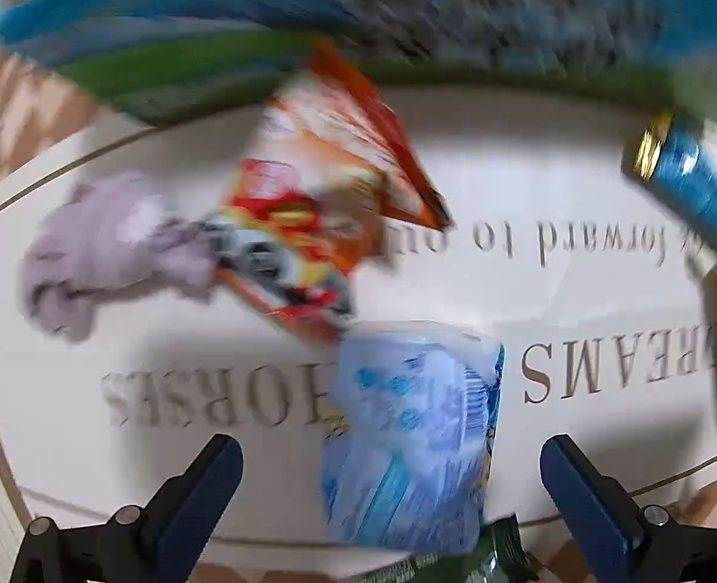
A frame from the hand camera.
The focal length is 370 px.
Need to know if the surface at 646,346 is further from the camera than the surface at 76,344. Write 1 for yes and 0 for no. 0
Need to know if the surface at 642,420 is further from the camera than the surface at 211,582. Write 1 for yes and 0 for no. 0
Would you say the surface at 369,301 sits under 300 mm away from the camera? Write 1 for yes and 0 for no. 1
